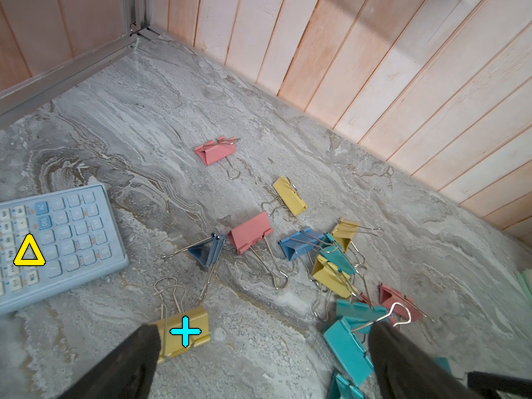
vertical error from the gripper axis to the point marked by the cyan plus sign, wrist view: down: 2.9 inches
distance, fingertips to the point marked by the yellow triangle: 7.3 inches
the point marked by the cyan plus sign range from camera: 6.9 inches
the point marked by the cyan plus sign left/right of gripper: left
